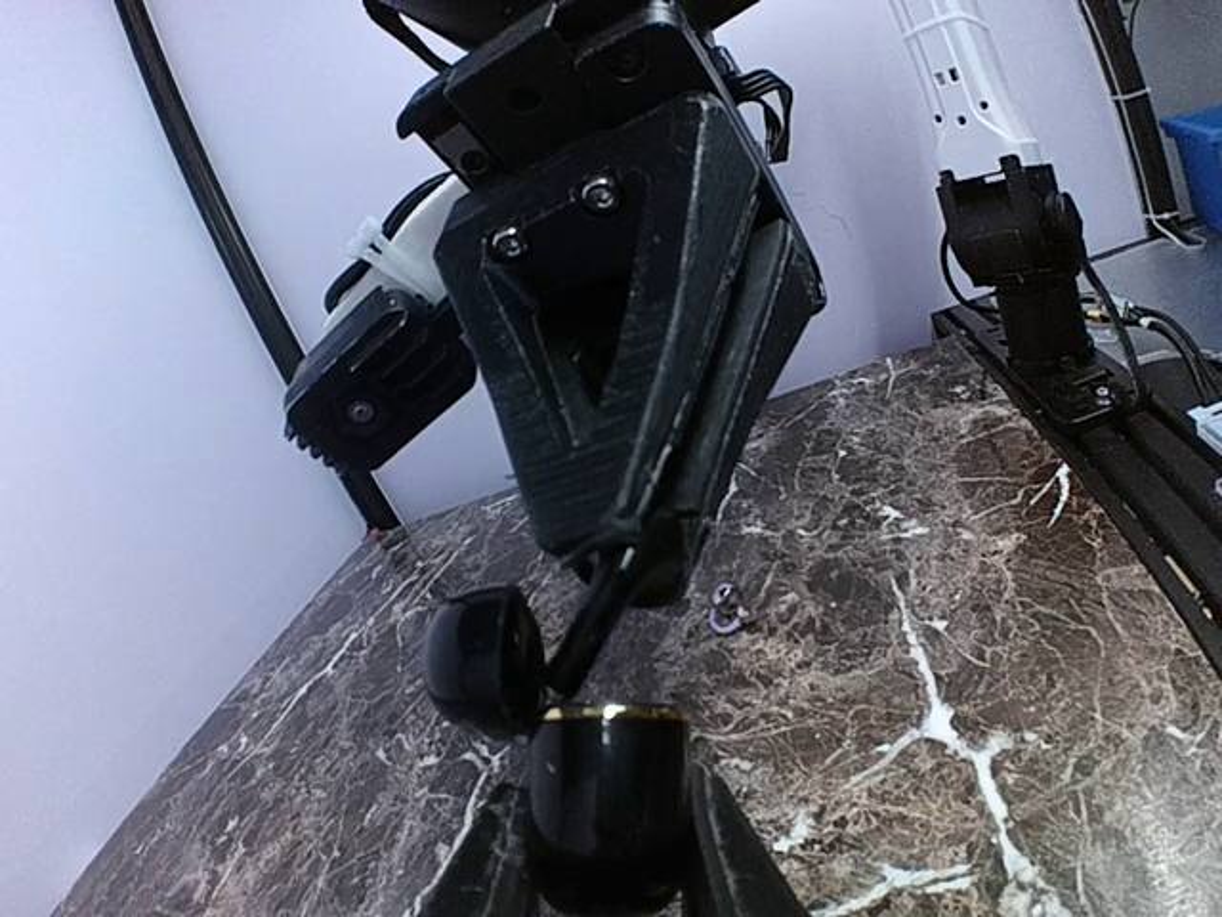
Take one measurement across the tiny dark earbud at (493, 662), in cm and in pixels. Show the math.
Actual span ≈ 1.6 cm
Edges: (424, 662), (543, 662)
Span in pixels = 543 - 424 = 119 px
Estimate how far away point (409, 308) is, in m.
0.16
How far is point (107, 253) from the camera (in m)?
0.57
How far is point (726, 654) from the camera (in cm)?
31.6
